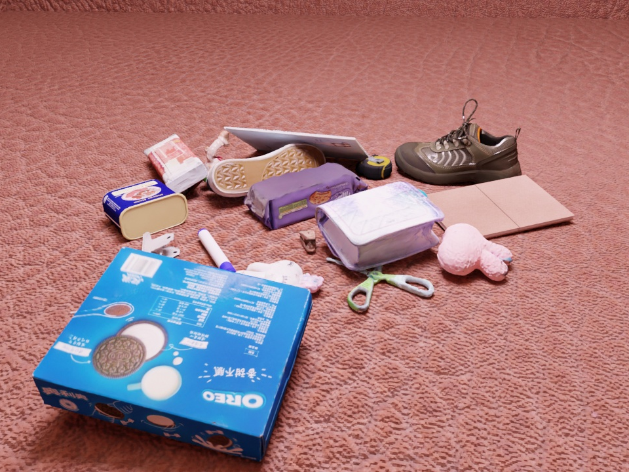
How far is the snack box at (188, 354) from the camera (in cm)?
64.7
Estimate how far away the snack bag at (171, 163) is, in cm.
115.0
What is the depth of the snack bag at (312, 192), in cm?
103.9
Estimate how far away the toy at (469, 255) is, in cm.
86.1
